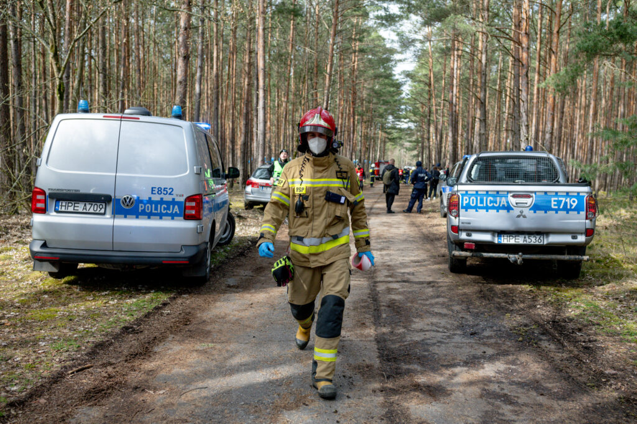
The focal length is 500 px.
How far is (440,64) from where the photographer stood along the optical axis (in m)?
46.9

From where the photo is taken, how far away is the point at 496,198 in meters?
7.31

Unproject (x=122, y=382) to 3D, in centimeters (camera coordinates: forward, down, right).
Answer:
(381, 129, -148)

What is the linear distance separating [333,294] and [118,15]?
1500 cm

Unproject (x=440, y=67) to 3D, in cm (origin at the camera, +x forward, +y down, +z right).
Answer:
(4744, -1359, 1142)

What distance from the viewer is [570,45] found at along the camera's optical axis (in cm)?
3847

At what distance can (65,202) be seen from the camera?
6.12 meters

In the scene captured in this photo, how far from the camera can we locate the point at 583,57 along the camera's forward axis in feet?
52.9

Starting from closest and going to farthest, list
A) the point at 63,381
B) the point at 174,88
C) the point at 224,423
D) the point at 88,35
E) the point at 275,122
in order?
the point at 224,423 < the point at 63,381 < the point at 88,35 < the point at 174,88 < the point at 275,122

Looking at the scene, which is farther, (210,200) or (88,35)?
(88,35)

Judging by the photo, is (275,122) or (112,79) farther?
(275,122)

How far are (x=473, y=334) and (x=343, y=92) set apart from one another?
140ft

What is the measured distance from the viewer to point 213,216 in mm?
7555

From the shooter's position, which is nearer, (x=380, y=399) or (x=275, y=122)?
(x=380, y=399)

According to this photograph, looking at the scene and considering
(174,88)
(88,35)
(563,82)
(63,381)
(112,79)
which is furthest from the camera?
(174,88)

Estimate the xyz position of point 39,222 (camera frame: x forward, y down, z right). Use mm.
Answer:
(6094, 124, -3367)

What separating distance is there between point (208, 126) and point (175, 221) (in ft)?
8.74

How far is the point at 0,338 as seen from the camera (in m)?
4.55

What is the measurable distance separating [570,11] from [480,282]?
19.5 m

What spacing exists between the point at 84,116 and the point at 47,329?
2746 millimetres

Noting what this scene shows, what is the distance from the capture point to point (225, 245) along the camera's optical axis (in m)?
10.5

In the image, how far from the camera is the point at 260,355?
14.7ft

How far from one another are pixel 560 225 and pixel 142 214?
18.5 feet
